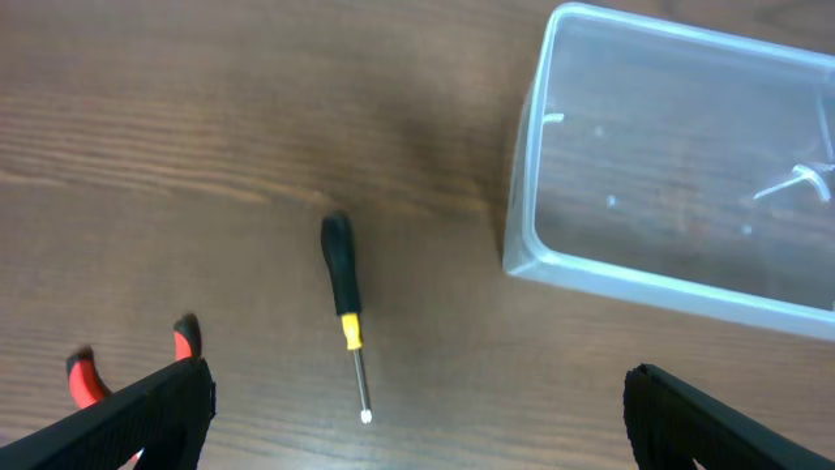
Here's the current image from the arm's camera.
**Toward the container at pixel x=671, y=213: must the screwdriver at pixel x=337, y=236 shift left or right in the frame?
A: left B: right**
B

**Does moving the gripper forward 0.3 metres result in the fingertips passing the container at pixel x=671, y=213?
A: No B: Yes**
B

